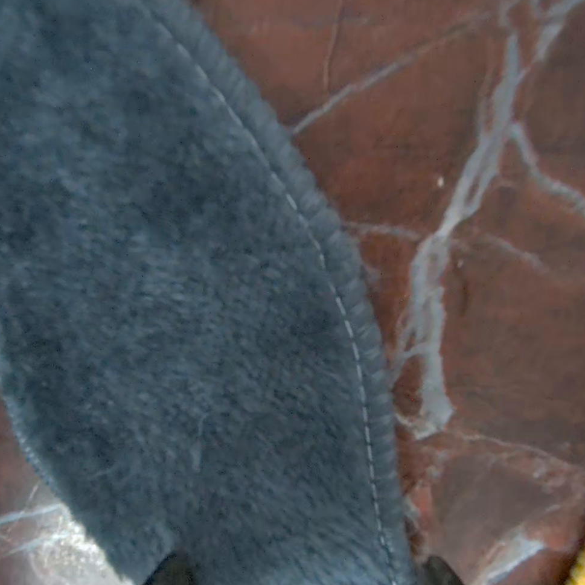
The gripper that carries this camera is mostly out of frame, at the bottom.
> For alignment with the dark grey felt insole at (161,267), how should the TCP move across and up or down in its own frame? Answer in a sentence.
Move the gripper 1.2 inches to the left and 2.5 inches up.
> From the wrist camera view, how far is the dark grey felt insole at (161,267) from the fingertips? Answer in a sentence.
I'd put it at 2.8 inches.
